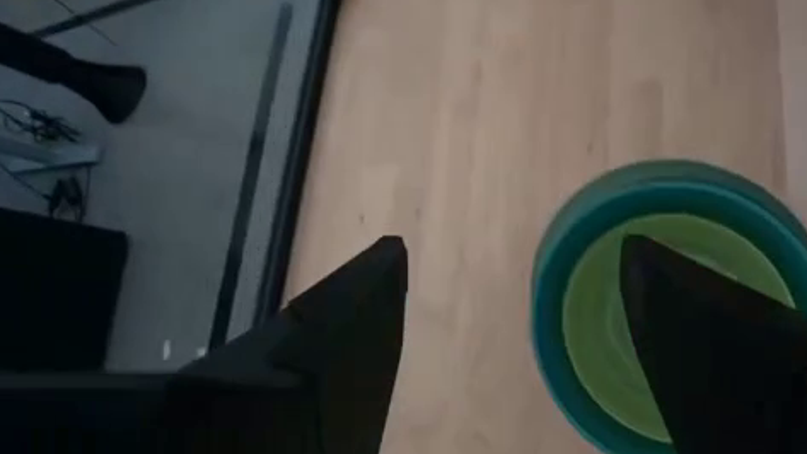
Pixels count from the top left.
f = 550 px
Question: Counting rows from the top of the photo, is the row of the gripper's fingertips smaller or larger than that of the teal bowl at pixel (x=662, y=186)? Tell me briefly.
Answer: The row number is larger for the gripper's fingertips.

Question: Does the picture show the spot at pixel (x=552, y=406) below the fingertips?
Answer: Yes.

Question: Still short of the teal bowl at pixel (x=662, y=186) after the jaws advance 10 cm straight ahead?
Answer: Yes.

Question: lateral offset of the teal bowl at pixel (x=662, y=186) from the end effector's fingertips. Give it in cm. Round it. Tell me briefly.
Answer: Roughly 9 cm to the right.

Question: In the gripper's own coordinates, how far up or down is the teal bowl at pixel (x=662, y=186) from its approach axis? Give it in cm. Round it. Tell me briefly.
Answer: Move the gripper 6 cm down.

